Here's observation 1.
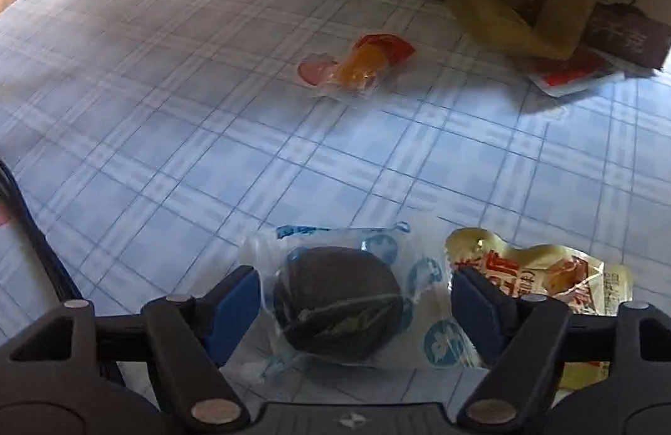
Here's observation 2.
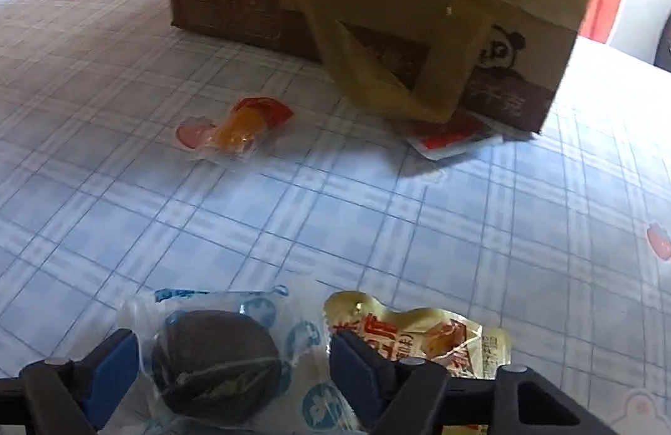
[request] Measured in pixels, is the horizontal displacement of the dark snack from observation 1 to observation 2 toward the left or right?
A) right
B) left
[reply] B) left
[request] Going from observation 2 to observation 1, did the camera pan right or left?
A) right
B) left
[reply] B) left
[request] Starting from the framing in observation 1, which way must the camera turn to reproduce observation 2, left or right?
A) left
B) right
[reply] B) right
